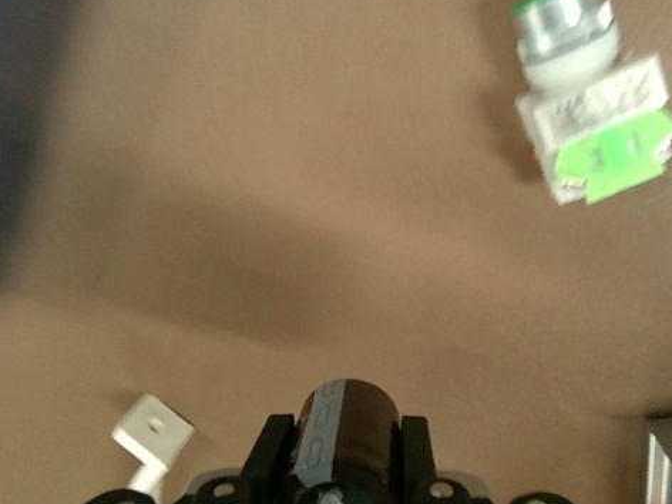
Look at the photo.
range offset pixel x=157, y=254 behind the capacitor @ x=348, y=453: 9 centimeters.
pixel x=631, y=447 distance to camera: 23 centimeters.
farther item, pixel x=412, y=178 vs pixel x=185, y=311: Pixel x=185, y=311.
